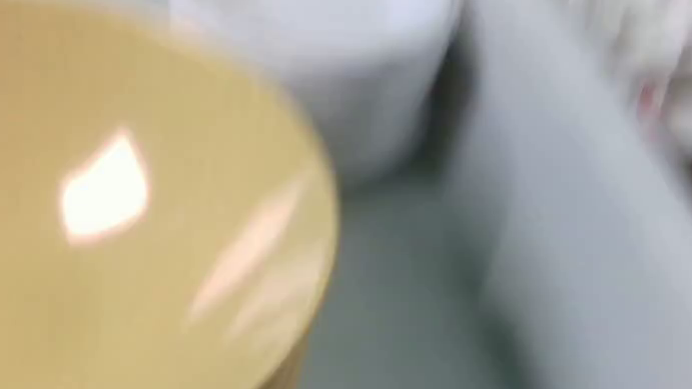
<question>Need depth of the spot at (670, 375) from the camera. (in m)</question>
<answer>0.31 meters.</answer>
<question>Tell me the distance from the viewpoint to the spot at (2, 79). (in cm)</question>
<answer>36 centimeters.</answer>
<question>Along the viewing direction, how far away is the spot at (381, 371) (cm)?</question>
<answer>42 centimeters.</answer>
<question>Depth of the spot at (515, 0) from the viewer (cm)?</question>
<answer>43 centimeters.</answer>
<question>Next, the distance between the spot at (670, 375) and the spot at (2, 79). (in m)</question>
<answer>0.27 meters.</answer>
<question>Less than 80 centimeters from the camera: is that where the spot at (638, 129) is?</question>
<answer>Yes.</answer>
